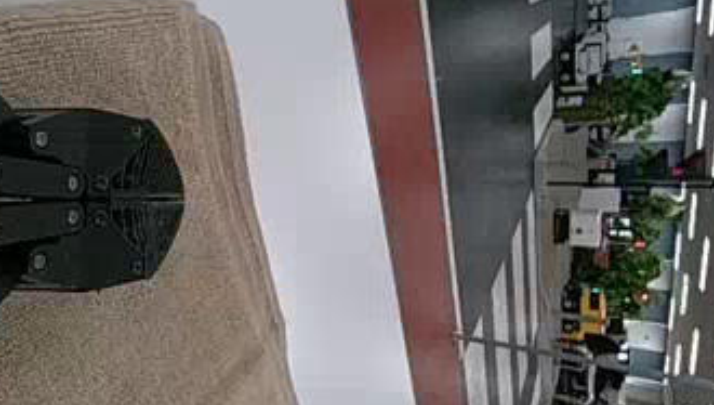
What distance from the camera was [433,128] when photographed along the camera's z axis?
298.2 cm

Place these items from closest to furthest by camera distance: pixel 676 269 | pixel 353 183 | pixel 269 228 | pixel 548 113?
pixel 269 228
pixel 353 183
pixel 548 113
pixel 676 269

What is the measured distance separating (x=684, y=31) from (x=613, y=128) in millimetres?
6841

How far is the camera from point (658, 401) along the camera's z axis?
1036.8 centimetres

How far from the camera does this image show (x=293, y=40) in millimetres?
328

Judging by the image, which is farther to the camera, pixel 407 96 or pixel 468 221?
pixel 468 221

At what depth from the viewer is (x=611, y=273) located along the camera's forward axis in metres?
9.41

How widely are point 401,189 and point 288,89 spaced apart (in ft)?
7.48

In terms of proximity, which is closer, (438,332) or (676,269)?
(438,332)

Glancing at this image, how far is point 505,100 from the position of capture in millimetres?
4745

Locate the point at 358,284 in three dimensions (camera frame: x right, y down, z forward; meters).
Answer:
(0.001, 0.074, 0.422)

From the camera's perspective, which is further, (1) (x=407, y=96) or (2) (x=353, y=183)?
(1) (x=407, y=96)

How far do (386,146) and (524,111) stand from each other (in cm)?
384.9

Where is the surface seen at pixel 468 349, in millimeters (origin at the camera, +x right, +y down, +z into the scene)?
(895, 1187, 3813)

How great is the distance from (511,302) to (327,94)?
5.22 metres

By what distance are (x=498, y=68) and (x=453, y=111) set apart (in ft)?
4.82

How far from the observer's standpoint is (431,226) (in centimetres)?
301.0

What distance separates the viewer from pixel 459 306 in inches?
139.74

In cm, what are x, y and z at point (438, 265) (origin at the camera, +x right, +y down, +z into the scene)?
(53.6, 41.7, 313.9)

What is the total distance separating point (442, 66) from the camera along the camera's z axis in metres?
3.11

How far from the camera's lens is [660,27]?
41.052 ft

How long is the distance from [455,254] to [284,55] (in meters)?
3.24

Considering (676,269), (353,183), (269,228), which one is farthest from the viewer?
(676,269)
